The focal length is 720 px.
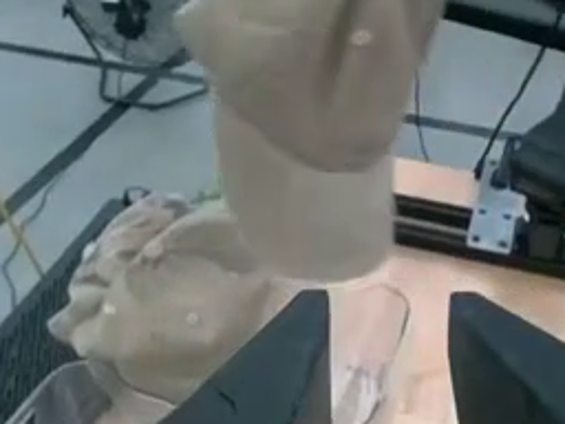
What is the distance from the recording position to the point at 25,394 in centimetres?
100.3

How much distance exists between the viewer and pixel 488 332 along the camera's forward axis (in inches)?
3.45

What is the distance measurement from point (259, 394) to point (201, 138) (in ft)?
8.62

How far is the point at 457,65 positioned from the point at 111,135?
5.081ft

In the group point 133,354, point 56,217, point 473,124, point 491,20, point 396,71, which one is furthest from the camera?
point 473,124

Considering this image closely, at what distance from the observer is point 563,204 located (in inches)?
30.02

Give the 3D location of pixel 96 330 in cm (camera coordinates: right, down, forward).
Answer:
(-13.7, 8.7, 53.7)

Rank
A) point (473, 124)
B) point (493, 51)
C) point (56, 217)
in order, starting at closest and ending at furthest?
point (56, 217) → point (473, 124) → point (493, 51)

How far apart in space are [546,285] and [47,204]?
189.2 cm

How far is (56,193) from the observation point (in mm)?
2405

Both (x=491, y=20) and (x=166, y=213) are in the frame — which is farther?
(x=491, y=20)

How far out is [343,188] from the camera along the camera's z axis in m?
0.42

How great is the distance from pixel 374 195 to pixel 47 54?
3104mm

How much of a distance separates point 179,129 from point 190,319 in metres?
2.25

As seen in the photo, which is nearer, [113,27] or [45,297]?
[45,297]

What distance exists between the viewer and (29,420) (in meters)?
0.55

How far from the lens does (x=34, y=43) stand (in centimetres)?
334.3

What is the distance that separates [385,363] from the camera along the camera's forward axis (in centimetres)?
70.4

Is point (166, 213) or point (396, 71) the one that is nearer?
point (396, 71)

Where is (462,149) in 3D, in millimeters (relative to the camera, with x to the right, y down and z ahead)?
(666, -234, 2611)

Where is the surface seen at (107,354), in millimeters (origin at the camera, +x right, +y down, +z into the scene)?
(-128, 104, 532)

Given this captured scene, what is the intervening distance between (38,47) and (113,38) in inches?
26.55

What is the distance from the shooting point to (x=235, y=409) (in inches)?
2.74
